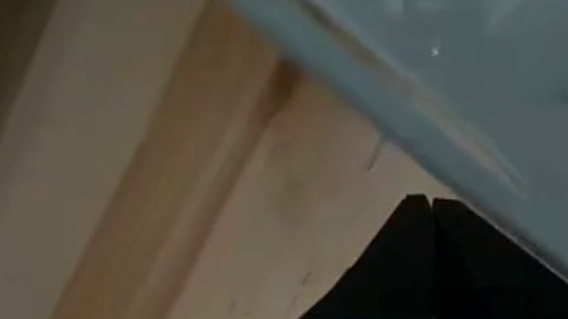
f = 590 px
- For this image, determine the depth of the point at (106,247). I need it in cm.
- Roughly 14 cm.
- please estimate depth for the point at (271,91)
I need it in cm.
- Roughly 13 cm.
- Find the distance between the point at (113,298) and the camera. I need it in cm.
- Roughly 15 cm.
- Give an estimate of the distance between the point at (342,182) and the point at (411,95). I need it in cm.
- Roughly 3 cm.
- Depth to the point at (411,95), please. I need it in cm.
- Roughly 13 cm.
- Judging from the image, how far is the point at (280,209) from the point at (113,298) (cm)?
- Roughly 4 cm.
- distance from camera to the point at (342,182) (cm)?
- Roughly 14 cm.
